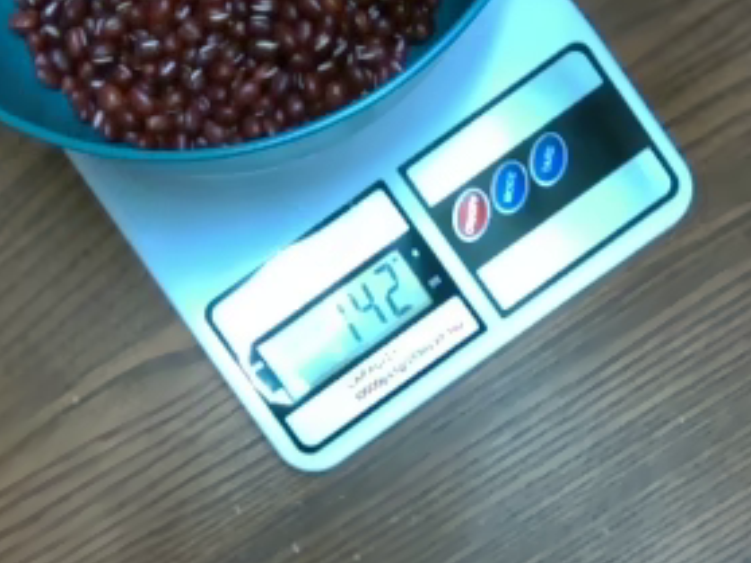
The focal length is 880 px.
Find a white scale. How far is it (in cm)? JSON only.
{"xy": [359, 265], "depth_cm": 26.6}
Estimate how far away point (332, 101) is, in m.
0.234
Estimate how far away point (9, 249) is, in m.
0.294
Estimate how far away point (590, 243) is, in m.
0.266
